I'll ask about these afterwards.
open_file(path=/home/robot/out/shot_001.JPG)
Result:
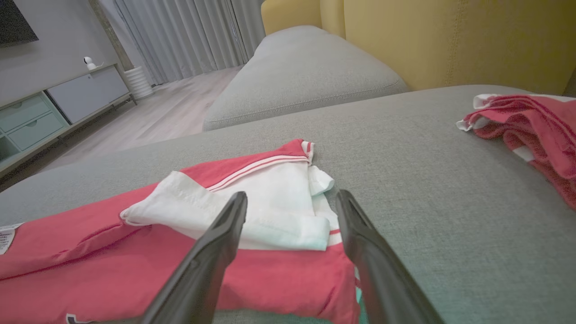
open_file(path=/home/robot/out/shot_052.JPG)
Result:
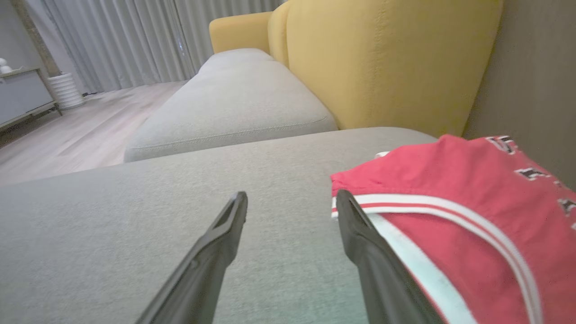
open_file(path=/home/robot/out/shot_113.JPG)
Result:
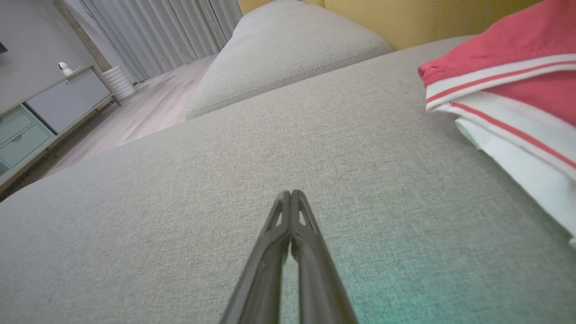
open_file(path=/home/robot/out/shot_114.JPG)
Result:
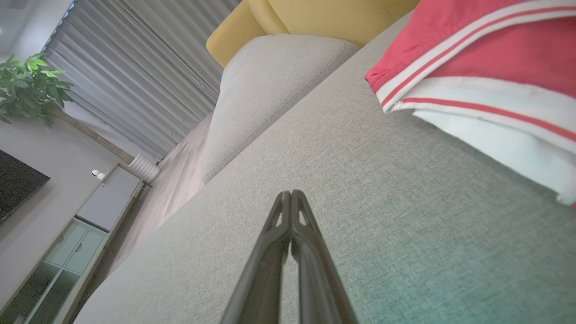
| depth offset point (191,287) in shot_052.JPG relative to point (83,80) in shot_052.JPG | -2.908 metres |
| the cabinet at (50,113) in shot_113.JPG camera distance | 1.763 metres |
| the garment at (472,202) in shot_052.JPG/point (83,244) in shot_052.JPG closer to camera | the garment at (472,202) in shot_052.JPG |
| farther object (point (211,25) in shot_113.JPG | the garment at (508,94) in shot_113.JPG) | point (211,25) in shot_113.JPG |
